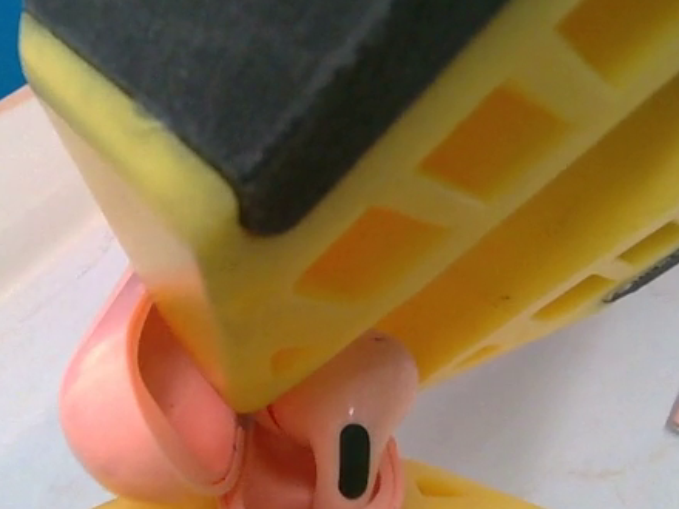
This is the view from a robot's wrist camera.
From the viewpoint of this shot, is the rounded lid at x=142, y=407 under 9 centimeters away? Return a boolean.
true
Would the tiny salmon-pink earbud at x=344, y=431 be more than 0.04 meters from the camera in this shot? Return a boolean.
true
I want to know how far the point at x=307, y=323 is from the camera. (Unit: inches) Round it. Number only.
2
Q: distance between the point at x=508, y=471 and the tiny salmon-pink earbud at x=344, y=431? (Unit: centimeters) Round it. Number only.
16
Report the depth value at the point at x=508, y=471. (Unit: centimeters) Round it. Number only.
20
